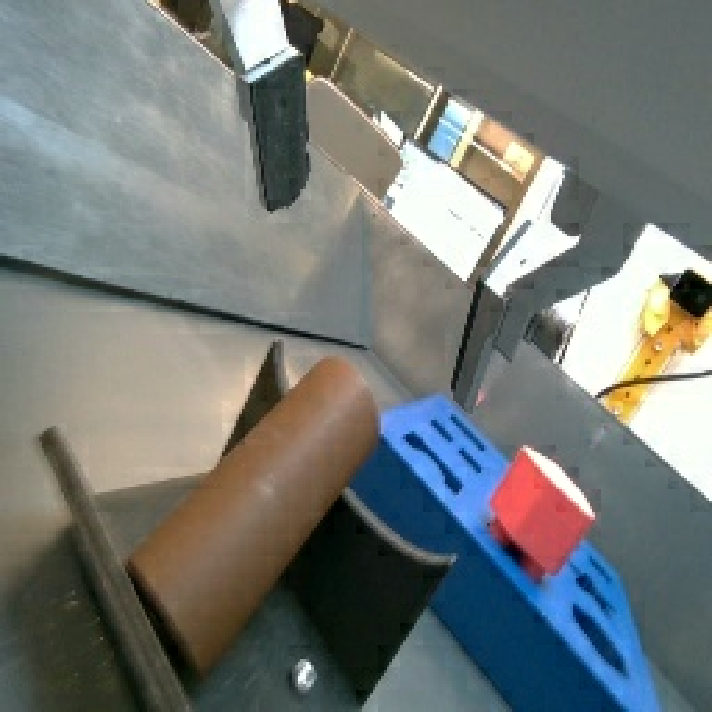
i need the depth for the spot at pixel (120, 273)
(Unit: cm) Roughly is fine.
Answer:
32 cm
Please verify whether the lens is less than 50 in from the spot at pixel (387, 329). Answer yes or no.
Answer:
Yes
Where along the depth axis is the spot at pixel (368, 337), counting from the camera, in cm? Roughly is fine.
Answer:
66 cm
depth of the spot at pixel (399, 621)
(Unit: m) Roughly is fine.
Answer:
0.19 m
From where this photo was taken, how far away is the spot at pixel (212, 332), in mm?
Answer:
380 mm
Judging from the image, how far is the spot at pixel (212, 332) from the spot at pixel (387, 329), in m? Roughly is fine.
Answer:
0.34 m
